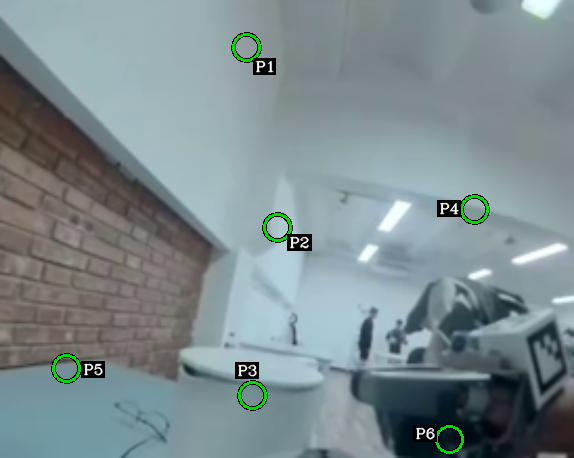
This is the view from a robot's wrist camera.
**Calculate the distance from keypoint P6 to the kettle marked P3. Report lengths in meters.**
The distance is about 0.17 metres.

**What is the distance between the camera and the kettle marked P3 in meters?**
0.18 metres or so.

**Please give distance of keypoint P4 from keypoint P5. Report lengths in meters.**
2.56 metres or so.

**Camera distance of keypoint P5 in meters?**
It's about 0.68 metres away.

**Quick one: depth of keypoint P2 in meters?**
Its depth is about 2.19 metres.

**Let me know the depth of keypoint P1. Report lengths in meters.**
About 1.58 metres from the camera.

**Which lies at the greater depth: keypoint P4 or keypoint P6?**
keypoint P4

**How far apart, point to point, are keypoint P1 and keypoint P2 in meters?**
Somewhere around 1.18 metres.

